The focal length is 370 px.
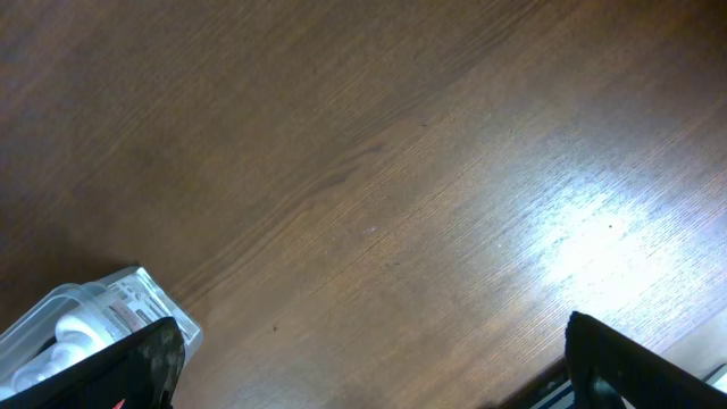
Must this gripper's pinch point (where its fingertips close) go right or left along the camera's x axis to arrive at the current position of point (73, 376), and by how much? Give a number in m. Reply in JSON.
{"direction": "left", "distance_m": 0.052}

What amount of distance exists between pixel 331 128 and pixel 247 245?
0.152m

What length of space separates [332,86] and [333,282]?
20.3 cm

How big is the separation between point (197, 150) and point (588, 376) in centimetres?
37.8

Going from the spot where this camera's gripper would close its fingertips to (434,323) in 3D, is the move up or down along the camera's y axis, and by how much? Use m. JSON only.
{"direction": "down", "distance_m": 0.097}

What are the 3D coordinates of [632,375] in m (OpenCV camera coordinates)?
(0.052, 0.033, 0.070)

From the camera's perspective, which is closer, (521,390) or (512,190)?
(512,190)

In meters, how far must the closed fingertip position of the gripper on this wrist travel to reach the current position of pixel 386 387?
0.366

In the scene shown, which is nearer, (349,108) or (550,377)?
(349,108)

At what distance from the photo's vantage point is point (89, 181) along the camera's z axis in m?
0.382

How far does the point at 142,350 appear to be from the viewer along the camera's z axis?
0.241 feet

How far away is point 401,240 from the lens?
38.9 cm

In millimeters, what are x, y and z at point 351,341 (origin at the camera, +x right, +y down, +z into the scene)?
(-9, 153, 407)

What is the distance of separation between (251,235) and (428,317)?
0.210 m

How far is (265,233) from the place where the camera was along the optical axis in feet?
1.275

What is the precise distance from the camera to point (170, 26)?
0.359 meters

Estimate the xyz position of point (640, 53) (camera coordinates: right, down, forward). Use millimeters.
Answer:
(275, -147, 359)

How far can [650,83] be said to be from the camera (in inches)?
14.29

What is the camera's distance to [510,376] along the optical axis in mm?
412

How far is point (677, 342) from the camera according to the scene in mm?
404

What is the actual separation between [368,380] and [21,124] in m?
0.455

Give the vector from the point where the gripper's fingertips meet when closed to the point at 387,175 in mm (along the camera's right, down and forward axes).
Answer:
(29, -63, 284)

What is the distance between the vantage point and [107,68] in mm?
365

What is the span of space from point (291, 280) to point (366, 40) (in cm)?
25.7
